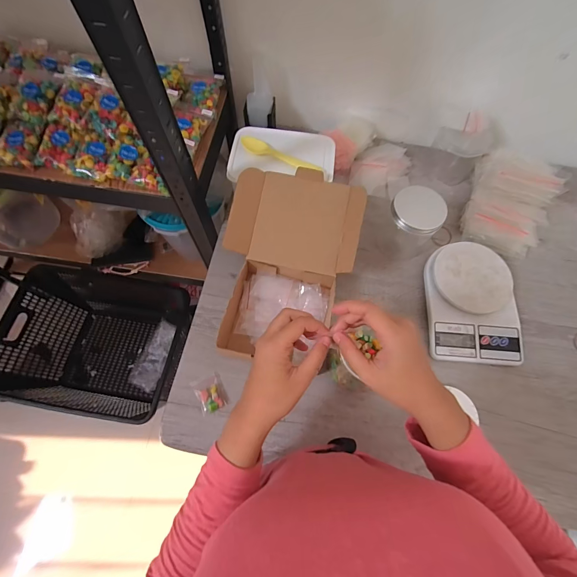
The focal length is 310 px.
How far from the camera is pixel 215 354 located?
0.528 m

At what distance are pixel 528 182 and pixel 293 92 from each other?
488mm

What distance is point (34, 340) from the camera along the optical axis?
3.861ft

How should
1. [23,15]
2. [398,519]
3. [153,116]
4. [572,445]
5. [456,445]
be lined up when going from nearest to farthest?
1. [398,519]
2. [456,445]
3. [153,116]
4. [572,445]
5. [23,15]

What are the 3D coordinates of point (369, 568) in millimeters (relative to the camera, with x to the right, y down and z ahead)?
(51, 175, 195)

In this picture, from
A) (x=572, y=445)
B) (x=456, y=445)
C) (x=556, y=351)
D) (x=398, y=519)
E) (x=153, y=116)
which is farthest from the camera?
(x=556, y=351)

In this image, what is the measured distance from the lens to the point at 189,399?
499 millimetres

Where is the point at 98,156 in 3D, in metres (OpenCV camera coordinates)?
(-0.331, -0.230, 0.544)

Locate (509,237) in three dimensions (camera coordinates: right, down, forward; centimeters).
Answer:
(41.3, -9.4, 58.2)

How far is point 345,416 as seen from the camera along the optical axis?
50.1 cm

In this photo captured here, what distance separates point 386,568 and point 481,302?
46.8cm

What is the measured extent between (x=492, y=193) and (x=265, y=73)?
1.654 ft

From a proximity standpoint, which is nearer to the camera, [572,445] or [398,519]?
[398,519]

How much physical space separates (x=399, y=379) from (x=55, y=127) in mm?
698

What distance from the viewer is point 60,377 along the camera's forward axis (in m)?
1.270

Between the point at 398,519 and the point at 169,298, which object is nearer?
the point at 398,519

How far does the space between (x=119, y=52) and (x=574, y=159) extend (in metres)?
0.987

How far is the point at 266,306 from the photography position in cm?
55.0

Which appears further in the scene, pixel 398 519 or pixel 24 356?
pixel 24 356

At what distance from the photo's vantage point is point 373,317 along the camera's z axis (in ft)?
0.935

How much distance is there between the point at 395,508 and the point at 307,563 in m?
0.073

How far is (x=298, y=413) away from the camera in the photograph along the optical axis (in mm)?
497

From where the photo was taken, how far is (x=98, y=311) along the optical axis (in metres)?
1.393
